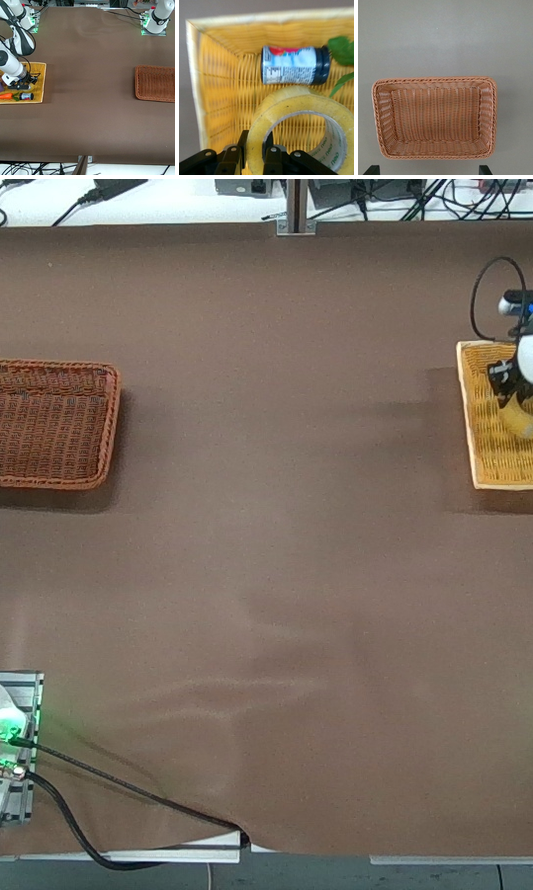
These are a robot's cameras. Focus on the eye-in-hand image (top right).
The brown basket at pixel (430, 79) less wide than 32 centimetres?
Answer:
Yes.
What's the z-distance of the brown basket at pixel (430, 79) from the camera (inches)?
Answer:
Roughly 17.7 inches from the viewpoint.
